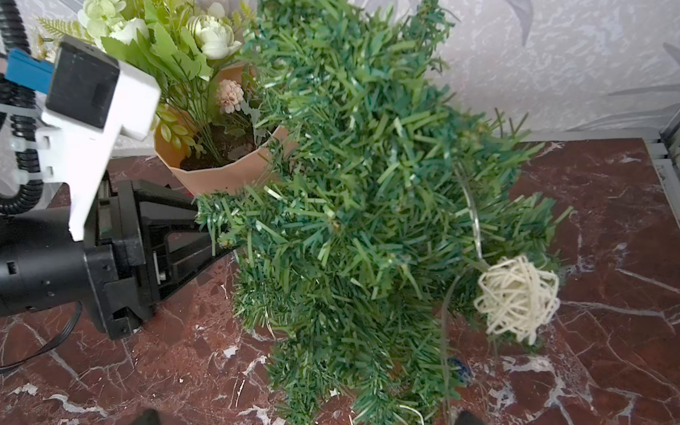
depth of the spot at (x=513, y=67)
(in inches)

20.7 inches

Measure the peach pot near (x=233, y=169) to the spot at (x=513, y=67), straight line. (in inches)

17.0 inches

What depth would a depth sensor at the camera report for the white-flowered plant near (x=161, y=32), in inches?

12.7 inches

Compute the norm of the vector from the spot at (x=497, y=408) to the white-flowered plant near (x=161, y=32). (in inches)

20.3 inches

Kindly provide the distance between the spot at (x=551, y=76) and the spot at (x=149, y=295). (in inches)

23.3 inches

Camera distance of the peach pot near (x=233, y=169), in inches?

15.0 inches

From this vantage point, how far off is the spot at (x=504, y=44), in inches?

19.9 inches

